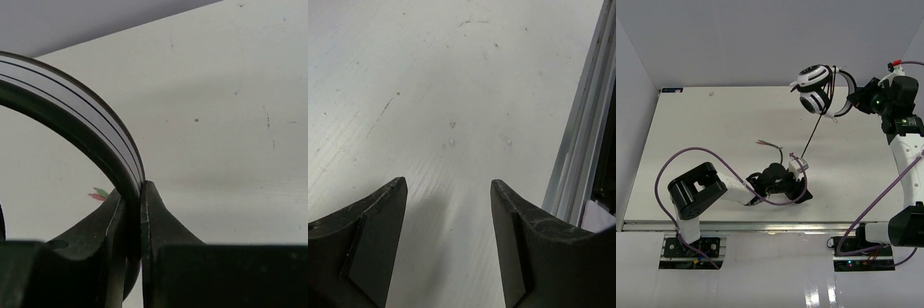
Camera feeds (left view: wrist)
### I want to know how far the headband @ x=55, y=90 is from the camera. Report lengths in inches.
approx. 4.3in

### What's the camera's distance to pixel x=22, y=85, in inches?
approx. 4.0in

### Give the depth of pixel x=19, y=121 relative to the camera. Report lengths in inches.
approx. 30.1in

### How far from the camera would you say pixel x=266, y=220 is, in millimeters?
approx. 408mm

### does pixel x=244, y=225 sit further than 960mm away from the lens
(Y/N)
N

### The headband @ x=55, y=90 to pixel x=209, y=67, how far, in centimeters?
approx. 44.1cm

